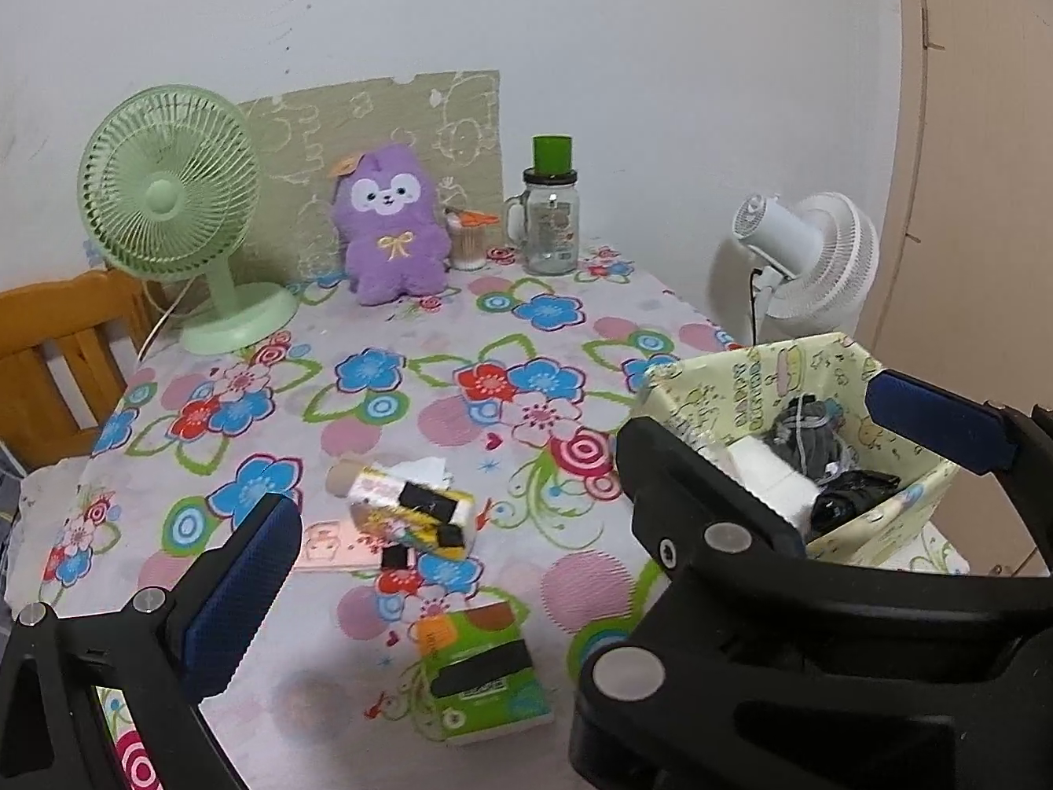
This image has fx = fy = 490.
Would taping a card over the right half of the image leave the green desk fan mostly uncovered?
yes
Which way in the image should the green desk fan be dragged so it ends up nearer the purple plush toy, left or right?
right
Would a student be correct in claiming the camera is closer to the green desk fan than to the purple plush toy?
yes
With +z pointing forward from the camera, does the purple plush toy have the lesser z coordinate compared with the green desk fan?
no
